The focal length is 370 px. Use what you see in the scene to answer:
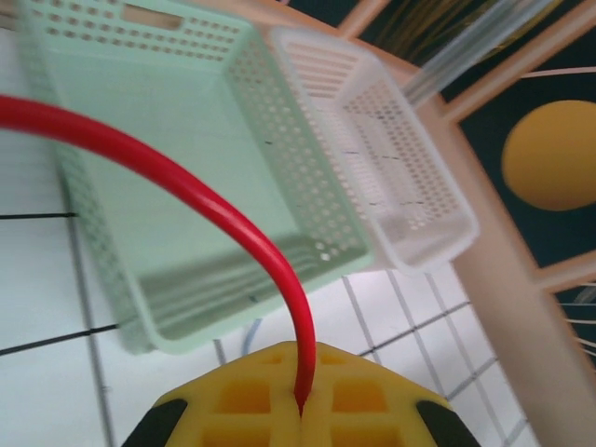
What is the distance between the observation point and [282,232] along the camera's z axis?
0.442m

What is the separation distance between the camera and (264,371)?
0.246 feet

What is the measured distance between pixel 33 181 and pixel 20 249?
6.1 cm

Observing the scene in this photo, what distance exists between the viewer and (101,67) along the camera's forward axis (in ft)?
1.267

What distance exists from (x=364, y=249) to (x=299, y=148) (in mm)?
141

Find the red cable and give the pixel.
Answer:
(232, 220)

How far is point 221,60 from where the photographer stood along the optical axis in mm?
482

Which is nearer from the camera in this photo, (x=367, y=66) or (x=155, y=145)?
(x=155, y=145)

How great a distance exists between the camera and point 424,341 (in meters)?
0.524

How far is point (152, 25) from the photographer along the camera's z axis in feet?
1.287

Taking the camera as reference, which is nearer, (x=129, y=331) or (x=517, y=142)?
(x=129, y=331)

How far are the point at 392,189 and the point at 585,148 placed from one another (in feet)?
0.982

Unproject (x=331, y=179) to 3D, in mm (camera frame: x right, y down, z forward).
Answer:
(39, -52, 412)

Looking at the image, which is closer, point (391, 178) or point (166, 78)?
point (166, 78)

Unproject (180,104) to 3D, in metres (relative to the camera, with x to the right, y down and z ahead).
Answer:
(-0.137, -0.142, 0.432)

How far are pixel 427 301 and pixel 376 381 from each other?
0.544 metres

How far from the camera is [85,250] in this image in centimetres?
30.0

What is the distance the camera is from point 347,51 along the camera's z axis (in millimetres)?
562
